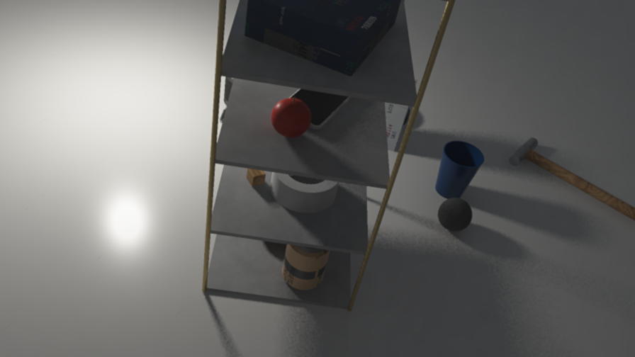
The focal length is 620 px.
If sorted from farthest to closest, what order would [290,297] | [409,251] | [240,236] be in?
1. [409,251]
2. [290,297]
3. [240,236]

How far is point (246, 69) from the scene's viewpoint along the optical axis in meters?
0.788

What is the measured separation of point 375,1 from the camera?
0.855 metres

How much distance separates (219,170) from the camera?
51.42 inches

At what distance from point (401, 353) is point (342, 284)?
161 millimetres

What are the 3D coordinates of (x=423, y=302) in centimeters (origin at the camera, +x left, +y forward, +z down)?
(-19.4, 113.3, 22.8)

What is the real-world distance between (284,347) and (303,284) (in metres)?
0.117

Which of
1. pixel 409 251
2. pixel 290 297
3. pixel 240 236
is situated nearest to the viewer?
pixel 240 236

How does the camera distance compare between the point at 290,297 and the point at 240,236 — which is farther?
the point at 290,297

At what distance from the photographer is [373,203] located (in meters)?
1.307

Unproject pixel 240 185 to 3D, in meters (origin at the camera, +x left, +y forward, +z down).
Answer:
(0.132, 1.057, 0.013)

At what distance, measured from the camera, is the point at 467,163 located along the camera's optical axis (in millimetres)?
1358

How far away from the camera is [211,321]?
1.032m

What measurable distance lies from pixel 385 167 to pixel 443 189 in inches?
18.05

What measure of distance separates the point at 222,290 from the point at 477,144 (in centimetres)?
77.2

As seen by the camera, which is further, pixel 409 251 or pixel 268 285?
pixel 409 251

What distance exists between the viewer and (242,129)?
93.3 centimetres

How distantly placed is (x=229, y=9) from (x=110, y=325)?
1.109m

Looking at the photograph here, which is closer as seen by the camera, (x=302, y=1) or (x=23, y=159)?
(x=302, y=1)

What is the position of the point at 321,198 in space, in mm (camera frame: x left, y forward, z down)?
(-6, 1020, 33)

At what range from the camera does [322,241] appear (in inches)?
39.07

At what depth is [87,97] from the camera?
1414mm

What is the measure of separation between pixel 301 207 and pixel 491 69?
3.344ft
